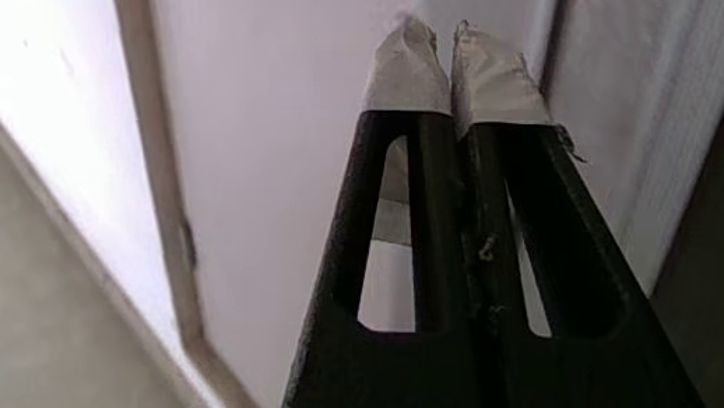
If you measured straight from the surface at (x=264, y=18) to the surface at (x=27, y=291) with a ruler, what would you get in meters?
1.21 metres

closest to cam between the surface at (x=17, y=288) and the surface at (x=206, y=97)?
The surface at (x=206, y=97)

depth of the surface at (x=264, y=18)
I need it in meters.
0.68 metres

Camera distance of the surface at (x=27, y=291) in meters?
1.71 metres

